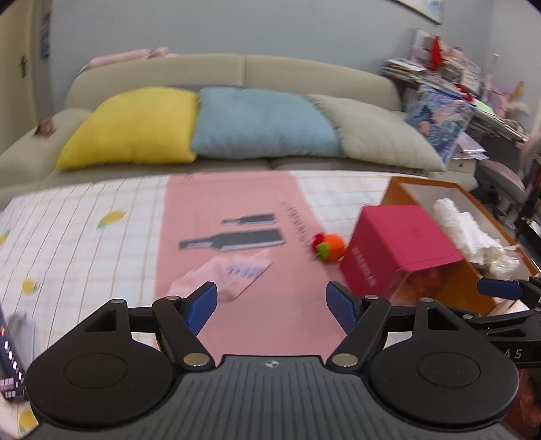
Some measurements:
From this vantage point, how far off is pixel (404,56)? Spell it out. One thousand three hundred eighteen millimetres
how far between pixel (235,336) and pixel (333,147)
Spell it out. Five hundred eighty-five millimetres
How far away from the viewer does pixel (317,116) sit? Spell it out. Seven hundred thirty-one millimetres
